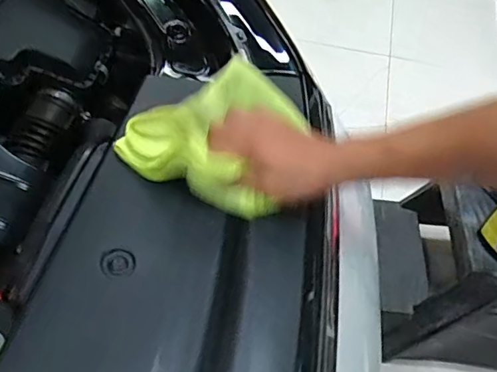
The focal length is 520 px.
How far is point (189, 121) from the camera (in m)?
0.529
